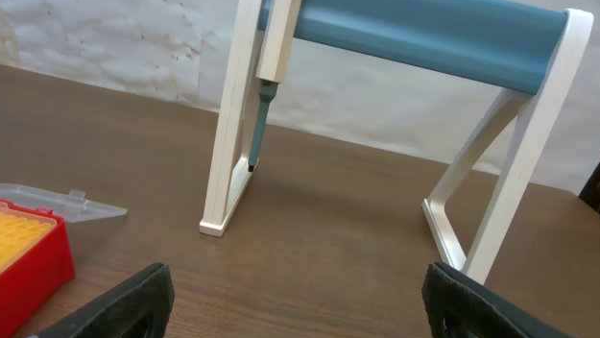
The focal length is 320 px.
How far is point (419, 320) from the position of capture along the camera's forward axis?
0.301 metres

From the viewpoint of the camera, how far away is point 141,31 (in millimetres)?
566

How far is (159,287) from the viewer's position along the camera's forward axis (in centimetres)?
8.8

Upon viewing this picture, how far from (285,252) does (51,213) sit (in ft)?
0.697

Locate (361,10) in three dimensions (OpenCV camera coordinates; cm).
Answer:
(5.4, -13.9, 27.4)

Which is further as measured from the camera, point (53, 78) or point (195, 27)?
point (53, 78)

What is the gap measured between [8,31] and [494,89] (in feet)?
2.997

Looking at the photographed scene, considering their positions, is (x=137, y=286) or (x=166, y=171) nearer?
(x=137, y=286)

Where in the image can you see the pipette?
[266,86]

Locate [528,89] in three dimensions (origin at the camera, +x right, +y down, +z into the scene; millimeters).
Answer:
(201, -70, 276)

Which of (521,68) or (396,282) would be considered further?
(396,282)

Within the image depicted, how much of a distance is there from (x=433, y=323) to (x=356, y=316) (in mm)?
222

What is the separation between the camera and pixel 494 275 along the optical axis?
1.242ft

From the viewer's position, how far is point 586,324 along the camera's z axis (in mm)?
341

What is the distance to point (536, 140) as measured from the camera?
28.2 cm

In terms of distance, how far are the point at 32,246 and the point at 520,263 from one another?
1.700 feet

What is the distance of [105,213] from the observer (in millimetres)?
330

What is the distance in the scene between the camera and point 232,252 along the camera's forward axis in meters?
0.327
